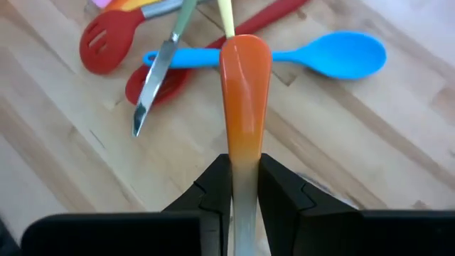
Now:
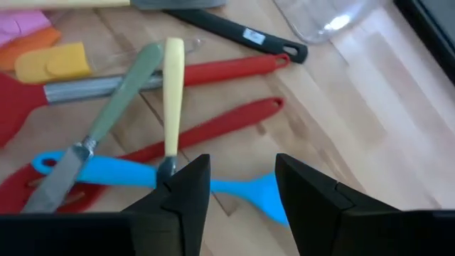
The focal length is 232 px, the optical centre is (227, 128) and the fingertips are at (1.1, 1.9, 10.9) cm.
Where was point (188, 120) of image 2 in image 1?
[241, 19]
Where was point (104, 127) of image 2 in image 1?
[181, 25]
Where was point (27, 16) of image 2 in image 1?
out of view
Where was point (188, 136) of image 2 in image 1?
[242, 27]
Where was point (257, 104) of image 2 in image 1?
out of view
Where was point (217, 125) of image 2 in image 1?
[265, 15]
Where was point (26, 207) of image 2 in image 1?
[141, 94]
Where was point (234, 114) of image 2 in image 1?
[276, 4]
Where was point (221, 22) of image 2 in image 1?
out of view
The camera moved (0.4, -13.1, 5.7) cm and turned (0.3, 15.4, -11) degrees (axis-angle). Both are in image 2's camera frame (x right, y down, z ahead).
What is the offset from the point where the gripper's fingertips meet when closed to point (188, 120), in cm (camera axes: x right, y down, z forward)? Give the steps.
Match in image 1: (241, 19)
Lens distortion: small
Without the rotation = (241, 19) rotated by (-0.3, -15.4, 11) degrees = (199, 18)
Shift in y = 18 - 120 = -102 px
Pixels from centre = 18 - 128 = -110 px
Depth = (focal length · move down - pixels from centre · move ahead) / shift = (232 · (-13.1) - (-110) · 5.7) / (-102) = (-3039.2 - (-627)) / (-102) = -2412.2 / (-102) = 23.6 cm
Right of the camera = (x - centre x) · depth / focal length = (188 - 227) · 23.6 / 232 = -4.0 cm
Down from the camera = (y - centre y) · depth / focal length = (120 - 128) · 23.6 / 232 = -0.8 cm
Offset = (right, down, depth) - fingertips = (-4.0, -0.8, 23.6) - (1.1, 1.9, 10.9) = (-5.1, -2.7, 12.7) cm
Between the fingers? no
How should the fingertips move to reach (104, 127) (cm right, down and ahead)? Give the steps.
Match in image 1: (181, 25)
Lens distortion: small
Without the rotation = (181, 25) rotated by (-0.3, -15.4, 11) degrees = (135, 4)
Shift in y = 4 - 127 = -123 px
Pixels from centre = 4 - 128 = -124 px
Depth = (focal length · move down - pixels from centre · move ahead) / shift = (232 · (-13.1) - (-124) · 5.7) / (-123) = (-3039.2 - (-706.8)) / (-123) = -2332.4 / (-123) = 19.0 cm
Right of the camera = (x - centre x) · depth / focal length = (104 - 227) · 19.0 / 232 = -10.1 cm
Down from the camera = (y - centre y) · depth / focal length = (127 - 128) · 19.0 / 232 = -0.1 cm
Offset = (right, down, depth) - fingertips = (-10.1, -0.1, 19.0) - (1.1, 1.9, 10.9) = (-11.2, -2.0, 8.1) cm
Between the fingers? no
